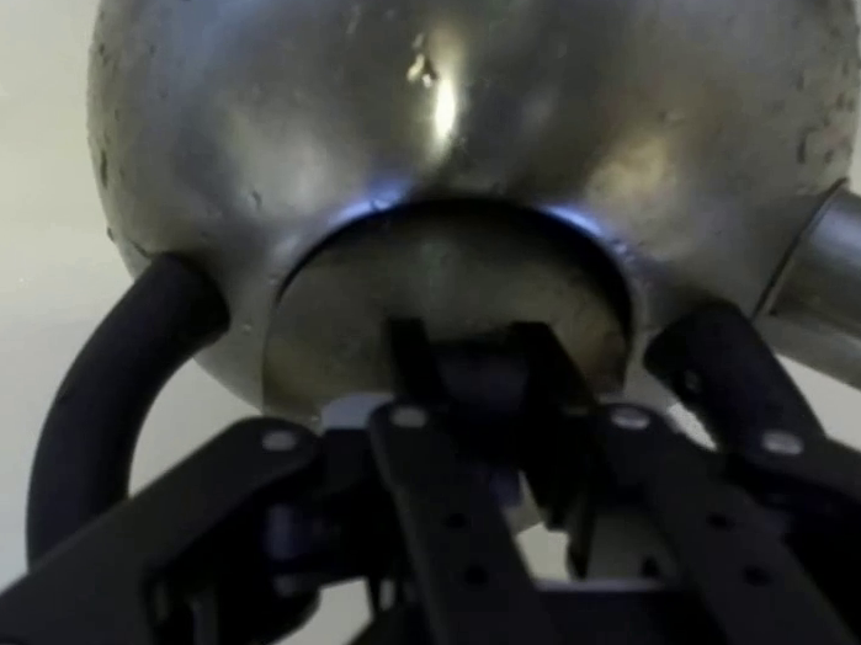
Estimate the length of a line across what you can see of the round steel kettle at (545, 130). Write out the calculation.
True size ≈ 14.1 cm
Edge pixels: (90, 130), (855, 130)
Size in pixels = 855 - 90 = 765 px
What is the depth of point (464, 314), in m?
0.153
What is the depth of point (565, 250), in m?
0.152
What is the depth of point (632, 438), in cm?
12.3
